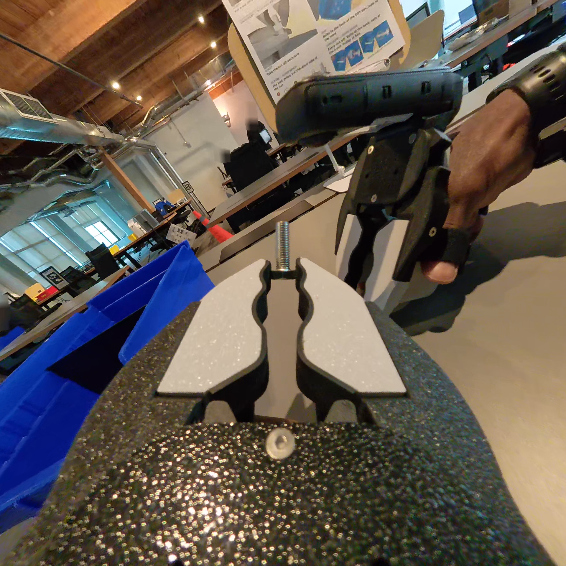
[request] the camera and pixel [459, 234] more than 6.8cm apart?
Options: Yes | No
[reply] Yes
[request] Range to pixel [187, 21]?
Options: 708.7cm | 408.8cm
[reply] 408.8cm
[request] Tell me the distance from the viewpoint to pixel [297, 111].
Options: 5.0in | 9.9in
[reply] 5.0in
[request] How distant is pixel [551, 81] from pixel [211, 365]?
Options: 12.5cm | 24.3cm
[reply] 24.3cm
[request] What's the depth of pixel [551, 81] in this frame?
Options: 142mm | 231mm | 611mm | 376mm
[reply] 142mm
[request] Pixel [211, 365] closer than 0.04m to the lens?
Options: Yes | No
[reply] No
